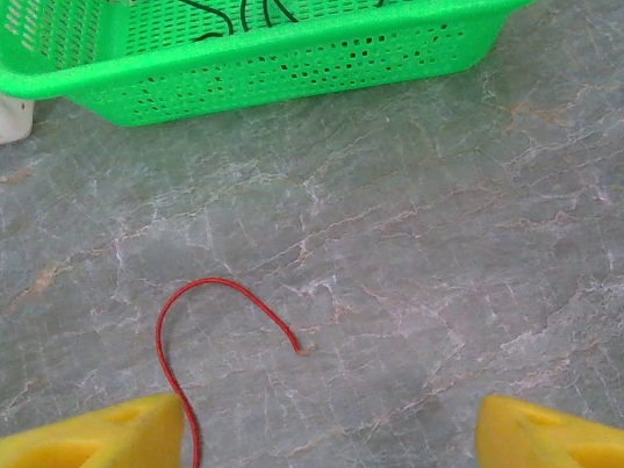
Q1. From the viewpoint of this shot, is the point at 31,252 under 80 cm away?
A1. Yes

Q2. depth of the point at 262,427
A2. 27.2 cm

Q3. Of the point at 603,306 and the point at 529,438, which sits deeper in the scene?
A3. The point at 603,306

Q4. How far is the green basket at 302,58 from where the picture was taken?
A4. 27.9 cm

